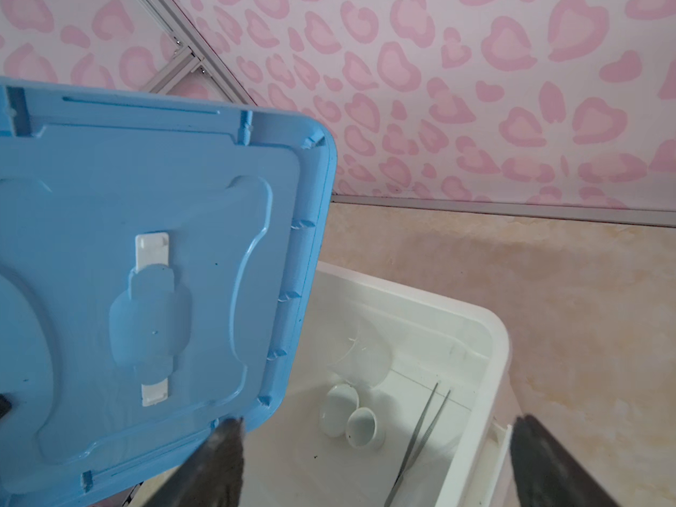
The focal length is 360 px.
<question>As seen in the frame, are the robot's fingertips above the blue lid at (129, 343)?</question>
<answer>no</answer>
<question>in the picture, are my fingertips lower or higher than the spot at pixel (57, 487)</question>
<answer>higher</answer>
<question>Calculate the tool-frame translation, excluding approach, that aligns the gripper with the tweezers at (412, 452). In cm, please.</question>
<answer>4.7 centimeters to the right and 32.6 centimeters down</answer>
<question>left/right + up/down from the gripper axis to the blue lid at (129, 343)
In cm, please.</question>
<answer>16.0 centimeters to the left and 8.2 centimeters down</answer>
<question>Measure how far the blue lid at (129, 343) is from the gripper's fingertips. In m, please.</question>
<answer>0.218 meters</answer>
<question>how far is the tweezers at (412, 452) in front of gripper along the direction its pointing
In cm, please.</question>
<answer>21.0 centimeters</answer>
